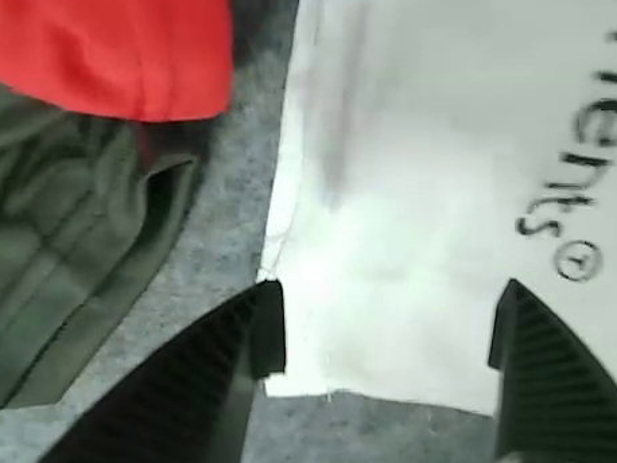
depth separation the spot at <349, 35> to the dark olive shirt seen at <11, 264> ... 23 mm.
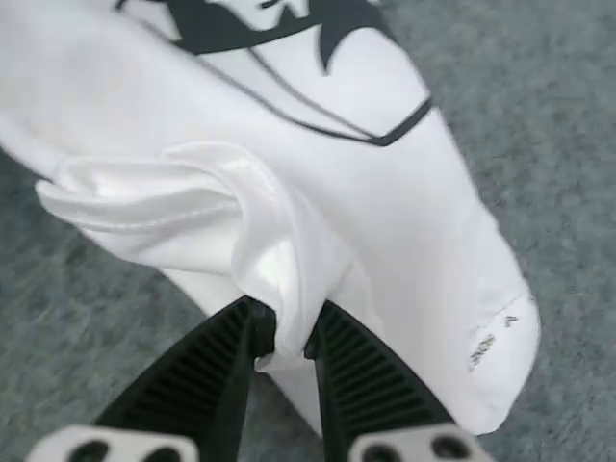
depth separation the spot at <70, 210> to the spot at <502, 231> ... 85 mm.
